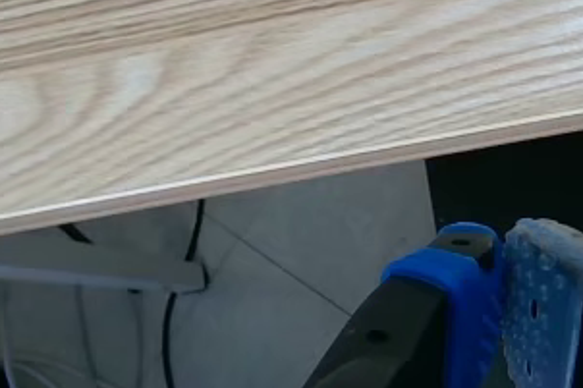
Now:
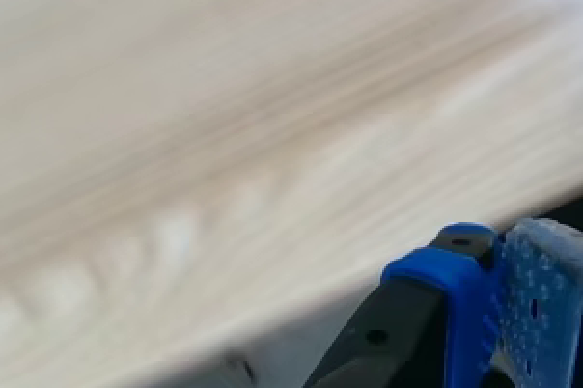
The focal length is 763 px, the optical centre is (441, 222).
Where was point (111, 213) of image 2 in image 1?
[74, 40]
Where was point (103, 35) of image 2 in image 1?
out of view
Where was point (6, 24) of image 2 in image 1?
out of view
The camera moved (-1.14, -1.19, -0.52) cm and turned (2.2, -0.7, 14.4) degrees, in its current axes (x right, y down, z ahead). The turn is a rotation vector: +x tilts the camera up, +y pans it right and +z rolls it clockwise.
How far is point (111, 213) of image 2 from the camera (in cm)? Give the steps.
Match in image 1: (74, 40)
Lens distortion: small
Without the rotation = (74, 40) rotated by (-2.2, 0.7, -14.4) degrees = (58, 166)
Parallax in x = 58 - 111 = -53 px
Pixels from centre = 58 - 441 = -383 px
Depth = (focal length * move right - pixels from centre * move ahead) / parallax = (763 * (-1.14) - (-383) * (-0.52)) / (-53) = (-869.82 - 199.16) / (-53) = -1068.98 / (-53) = 20.2 cm
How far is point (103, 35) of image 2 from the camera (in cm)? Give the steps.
Match in image 1: out of view, so can't triangulate
Depth by eye ≈ 20.4 cm
